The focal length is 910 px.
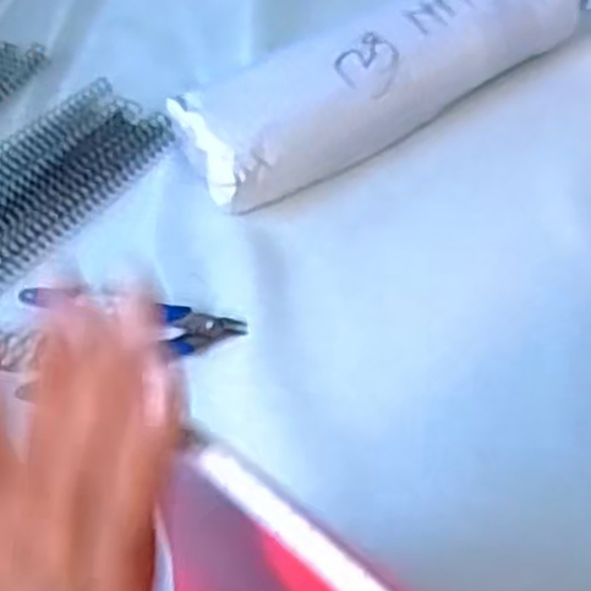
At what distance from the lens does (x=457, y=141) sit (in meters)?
0.58

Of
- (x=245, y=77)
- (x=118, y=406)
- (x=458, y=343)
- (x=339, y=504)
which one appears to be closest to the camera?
(x=118, y=406)

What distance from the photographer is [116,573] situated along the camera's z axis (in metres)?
0.27

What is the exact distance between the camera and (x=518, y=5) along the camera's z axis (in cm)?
59.7

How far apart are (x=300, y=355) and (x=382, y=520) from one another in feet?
0.36

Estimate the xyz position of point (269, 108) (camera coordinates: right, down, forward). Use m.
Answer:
(-0.015, -0.111, 0.537)

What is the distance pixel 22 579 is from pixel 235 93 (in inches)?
13.63

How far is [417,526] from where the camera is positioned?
429 mm

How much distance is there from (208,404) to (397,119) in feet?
0.73

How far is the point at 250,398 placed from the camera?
481mm

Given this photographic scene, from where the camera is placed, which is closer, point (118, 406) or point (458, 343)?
point (118, 406)

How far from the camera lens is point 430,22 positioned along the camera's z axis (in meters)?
0.58

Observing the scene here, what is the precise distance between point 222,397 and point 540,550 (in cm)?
17.6

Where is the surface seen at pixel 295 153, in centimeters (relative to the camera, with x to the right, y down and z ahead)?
(0.0, -8.5, 54.3)

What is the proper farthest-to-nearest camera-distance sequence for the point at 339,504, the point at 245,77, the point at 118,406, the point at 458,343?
the point at 245,77
the point at 458,343
the point at 339,504
the point at 118,406

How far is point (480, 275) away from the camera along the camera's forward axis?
523 mm

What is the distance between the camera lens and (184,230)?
0.56m

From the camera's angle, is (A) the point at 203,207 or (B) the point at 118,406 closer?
(B) the point at 118,406

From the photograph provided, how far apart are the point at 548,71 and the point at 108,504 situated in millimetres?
469

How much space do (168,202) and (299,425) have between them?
18.5 centimetres

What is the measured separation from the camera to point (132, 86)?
2.065 feet

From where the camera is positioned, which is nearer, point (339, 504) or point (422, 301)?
point (339, 504)

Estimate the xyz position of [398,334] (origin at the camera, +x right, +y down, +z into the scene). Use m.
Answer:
(0.057, 0.022, 0.504)
